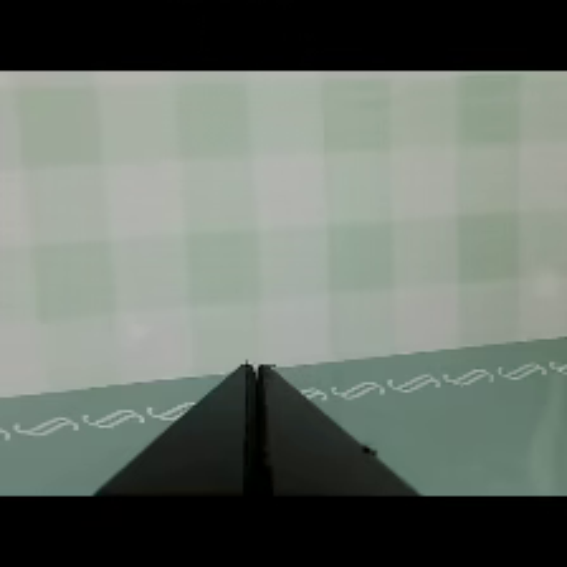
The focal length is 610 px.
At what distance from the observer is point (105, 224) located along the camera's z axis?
0.319 metres

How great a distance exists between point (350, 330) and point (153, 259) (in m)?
0.118

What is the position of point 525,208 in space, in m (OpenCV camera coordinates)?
(0.153, -0.050, 0.357)

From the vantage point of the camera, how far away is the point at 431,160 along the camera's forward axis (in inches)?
13.51

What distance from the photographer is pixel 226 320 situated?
0.336 m

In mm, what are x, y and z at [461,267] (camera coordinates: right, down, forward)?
(116, -15, 356)

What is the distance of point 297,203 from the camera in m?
0.334

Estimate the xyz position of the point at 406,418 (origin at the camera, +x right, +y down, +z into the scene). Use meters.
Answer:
(0.085, 0.075, 0.364)

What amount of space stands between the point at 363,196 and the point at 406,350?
9.4 centimetres

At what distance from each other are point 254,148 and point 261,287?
7.6 cm

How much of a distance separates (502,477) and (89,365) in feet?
0.851

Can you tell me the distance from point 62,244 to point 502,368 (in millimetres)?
266

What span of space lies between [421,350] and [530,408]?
0.273 ft

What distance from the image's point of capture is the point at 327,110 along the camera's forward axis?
0.329m

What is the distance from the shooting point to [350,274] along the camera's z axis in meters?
0.345

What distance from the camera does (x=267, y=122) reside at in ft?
1.067

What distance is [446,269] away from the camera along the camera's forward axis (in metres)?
0.354

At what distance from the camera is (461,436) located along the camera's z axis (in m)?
0.371
